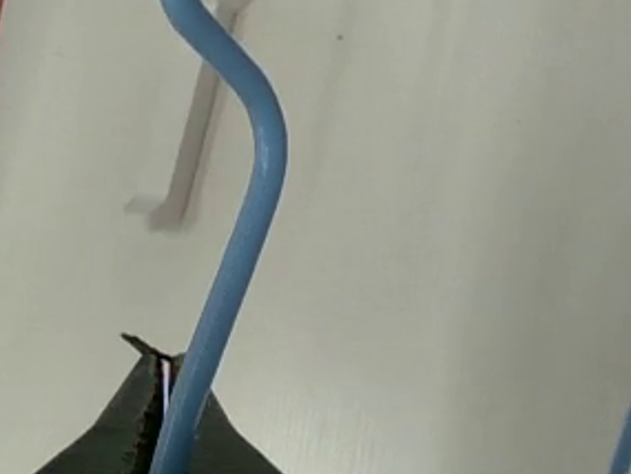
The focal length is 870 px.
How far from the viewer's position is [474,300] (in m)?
0.452

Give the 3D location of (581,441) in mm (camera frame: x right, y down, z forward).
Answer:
(118, 92, 409)

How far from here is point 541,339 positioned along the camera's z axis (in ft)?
1.412

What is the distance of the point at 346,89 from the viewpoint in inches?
20.66

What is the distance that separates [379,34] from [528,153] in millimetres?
122

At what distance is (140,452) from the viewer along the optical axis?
99 mm

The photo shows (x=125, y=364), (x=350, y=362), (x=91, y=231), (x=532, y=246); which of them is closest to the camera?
(x=532, y=246)

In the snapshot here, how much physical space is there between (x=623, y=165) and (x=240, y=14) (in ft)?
0.891

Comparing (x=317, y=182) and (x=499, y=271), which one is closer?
(x=499, y=271)

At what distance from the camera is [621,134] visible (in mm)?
437

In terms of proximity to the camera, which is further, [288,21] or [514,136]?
[288,21]

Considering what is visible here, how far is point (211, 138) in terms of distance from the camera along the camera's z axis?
570mm

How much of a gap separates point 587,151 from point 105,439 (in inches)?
15.00

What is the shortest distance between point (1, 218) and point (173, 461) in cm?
61.6

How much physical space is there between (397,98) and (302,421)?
0.189 meters

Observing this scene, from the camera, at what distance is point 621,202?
42.9 cm

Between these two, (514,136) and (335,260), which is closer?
(514,136)

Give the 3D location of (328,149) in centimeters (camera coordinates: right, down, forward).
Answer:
(0.7, -5.1, 52.0)

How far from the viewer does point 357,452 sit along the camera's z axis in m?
0.462

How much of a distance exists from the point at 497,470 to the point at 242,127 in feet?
0.857

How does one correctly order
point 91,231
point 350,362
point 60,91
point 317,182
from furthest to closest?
point 60,91
point 91,231
point 317,182
point 350,362

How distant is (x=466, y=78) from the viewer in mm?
487

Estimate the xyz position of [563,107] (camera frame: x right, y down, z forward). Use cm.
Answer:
(12.1, -6.4, 45.5)
